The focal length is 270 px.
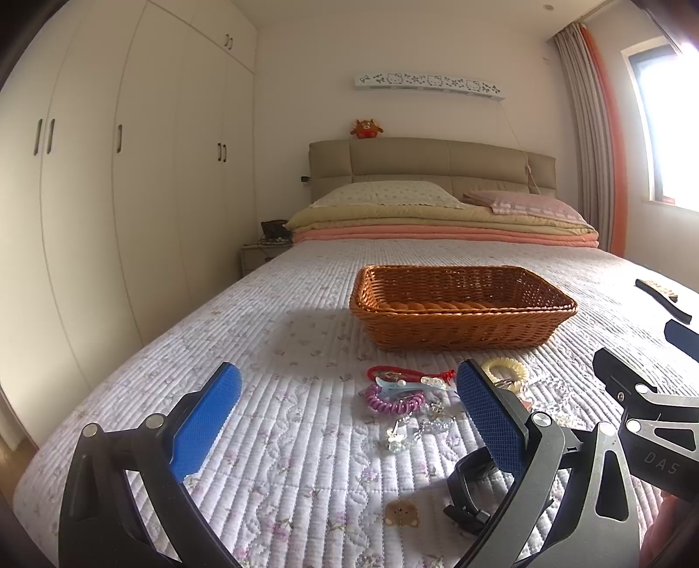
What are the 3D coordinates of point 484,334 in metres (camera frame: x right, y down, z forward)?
(0.154, 0.051, 0.279)

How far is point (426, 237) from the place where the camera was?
117.3 centimetres

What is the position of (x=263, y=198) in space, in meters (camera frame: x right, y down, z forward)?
(-0.677, -0.717, 1.966)

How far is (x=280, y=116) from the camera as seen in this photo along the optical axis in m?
1.736

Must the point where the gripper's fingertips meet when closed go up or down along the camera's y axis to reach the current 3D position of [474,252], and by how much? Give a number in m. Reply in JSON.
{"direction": "up", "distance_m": 0.167}

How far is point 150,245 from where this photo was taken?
3.130 feet

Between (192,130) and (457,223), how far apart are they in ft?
4.888

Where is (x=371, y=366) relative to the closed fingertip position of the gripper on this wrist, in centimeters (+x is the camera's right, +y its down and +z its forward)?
(2.3, 4.8, 15.4)

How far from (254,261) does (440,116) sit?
1712 mm

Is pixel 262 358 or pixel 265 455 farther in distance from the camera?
pixel 262 358

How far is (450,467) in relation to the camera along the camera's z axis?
0.497ft

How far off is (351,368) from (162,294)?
3.836 feet

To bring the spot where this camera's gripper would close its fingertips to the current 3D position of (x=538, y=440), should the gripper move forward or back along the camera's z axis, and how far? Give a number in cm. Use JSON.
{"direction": "back", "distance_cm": 7.6}

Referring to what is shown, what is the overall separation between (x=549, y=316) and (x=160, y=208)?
141.0 centimetres

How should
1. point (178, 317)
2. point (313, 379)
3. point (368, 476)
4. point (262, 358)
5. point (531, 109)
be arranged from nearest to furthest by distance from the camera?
1. point (368, 476)
2. point (313, 379)
3. point (262, 358)
4. point (178, 317)
5. point (531, 109)

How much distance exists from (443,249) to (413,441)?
0.836m

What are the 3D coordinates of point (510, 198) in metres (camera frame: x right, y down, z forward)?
(0.833, -0.473, 1.157)

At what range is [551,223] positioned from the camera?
110.4 cm

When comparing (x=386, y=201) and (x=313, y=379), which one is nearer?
(x=313, y=379)

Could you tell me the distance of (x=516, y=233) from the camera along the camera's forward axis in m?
1.128

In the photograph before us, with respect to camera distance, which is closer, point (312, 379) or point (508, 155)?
point (312, 379)

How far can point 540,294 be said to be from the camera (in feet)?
1.066

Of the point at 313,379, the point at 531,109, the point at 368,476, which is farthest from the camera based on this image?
the point at 531,109

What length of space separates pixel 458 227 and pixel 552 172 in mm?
1252

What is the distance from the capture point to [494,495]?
118mm

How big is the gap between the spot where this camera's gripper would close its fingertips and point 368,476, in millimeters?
97
